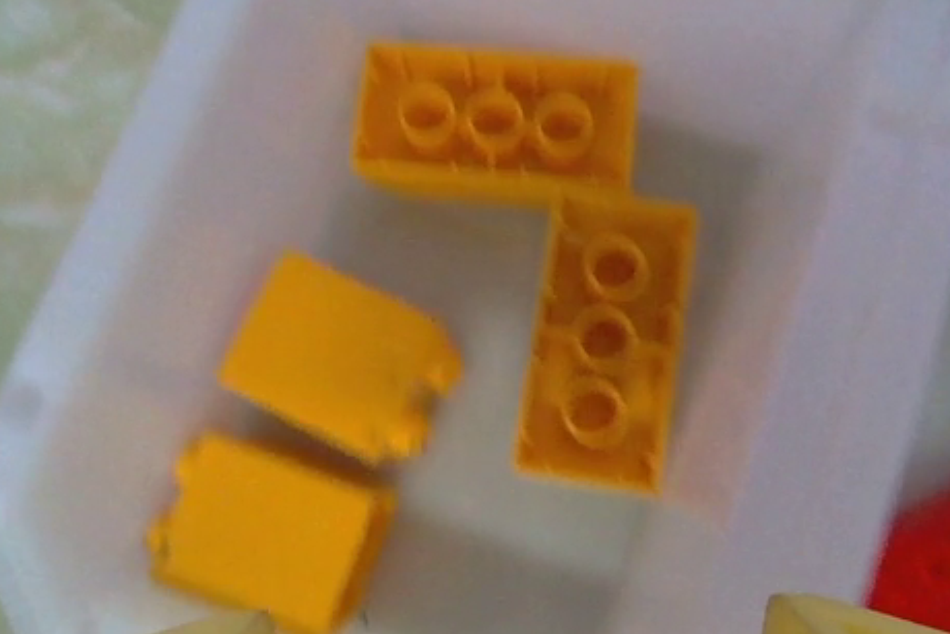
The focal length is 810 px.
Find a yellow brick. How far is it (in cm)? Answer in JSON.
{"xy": [453, 122], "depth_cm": 18.7}
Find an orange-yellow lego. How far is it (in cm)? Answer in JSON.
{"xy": [602, 385], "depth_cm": 17.3}
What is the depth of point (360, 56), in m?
0.185
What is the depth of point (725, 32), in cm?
16.0
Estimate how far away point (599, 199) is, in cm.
18.1
